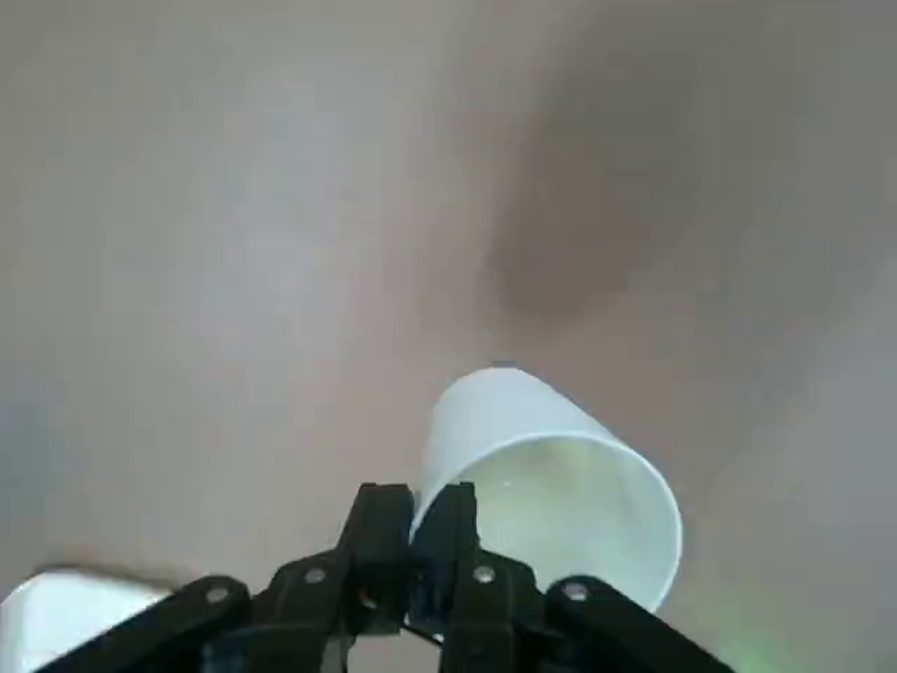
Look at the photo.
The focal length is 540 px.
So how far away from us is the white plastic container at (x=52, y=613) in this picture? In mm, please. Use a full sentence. Measured from the camera, the white plastic container at (x=52, y=613) is 386 mm away.
